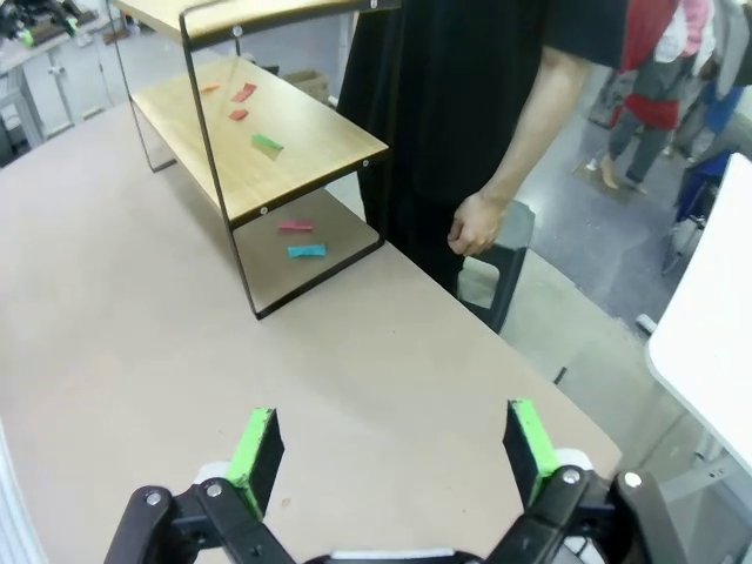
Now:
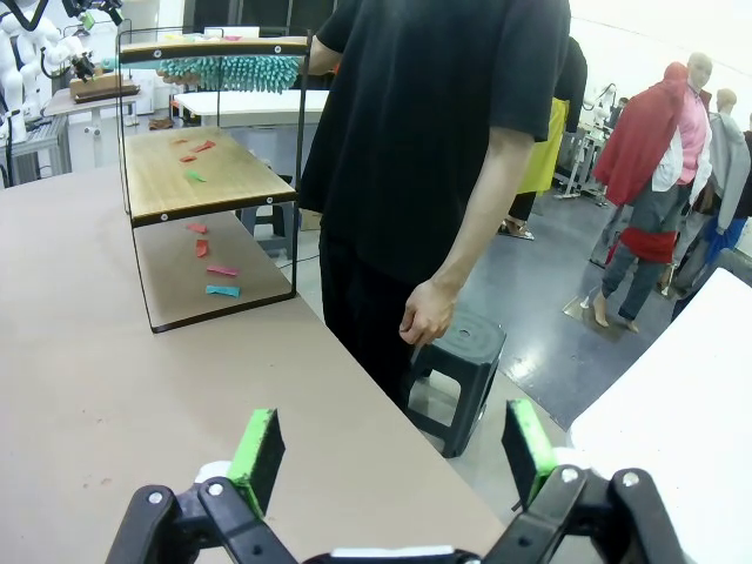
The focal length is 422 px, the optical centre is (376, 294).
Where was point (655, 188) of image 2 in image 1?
[659, 58]
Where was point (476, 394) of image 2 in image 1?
[514, 275]
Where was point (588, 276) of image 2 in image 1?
[589, 136]
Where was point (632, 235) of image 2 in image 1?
[637, 102]
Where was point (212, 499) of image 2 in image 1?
on the gripper
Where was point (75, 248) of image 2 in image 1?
[114, 232]
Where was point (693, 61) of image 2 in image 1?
out of view
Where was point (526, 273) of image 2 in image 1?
hidden
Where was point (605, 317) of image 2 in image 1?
[613, 180]
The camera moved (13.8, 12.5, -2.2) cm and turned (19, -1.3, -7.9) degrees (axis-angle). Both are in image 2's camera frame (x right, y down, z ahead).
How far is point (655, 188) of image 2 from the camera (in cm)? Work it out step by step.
Same point in image 1: (659, 58)
Lens distortion: too large to triangulate
Estimated depth ≈ 180.9 cm
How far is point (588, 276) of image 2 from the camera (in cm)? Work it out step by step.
Same point in image 1: (589, 136)
Lens distortion: too large to triangulate
Estimated depth ≈ 278.6 cm
